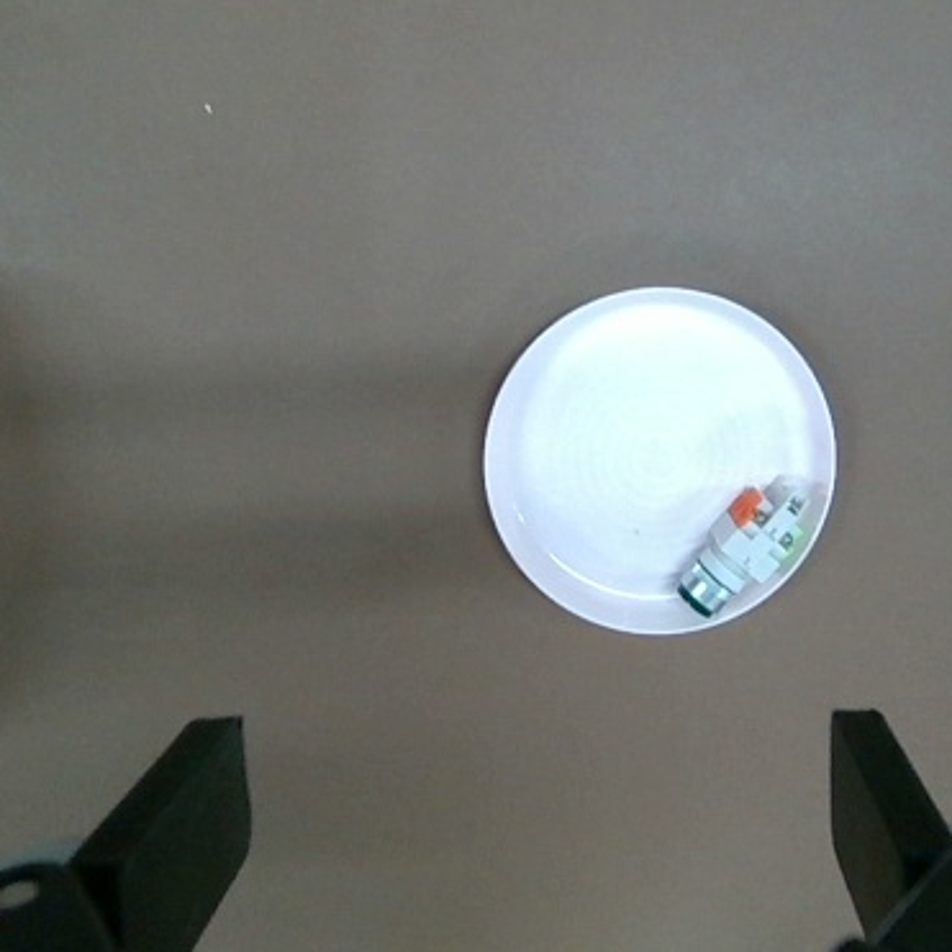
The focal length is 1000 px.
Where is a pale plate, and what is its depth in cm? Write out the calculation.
Location: (658, 404)
Edges: (486, 460), (835, 460)
Span in the image = 835 - 486 = 349 px
Physical span ~ 18.4 cm
Depth = focal length * physical span / span in the image = 1000 * 18.4 / 349 = 52.7 cm
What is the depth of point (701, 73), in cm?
51.6
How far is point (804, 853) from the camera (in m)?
0.56
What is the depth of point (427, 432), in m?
0.53
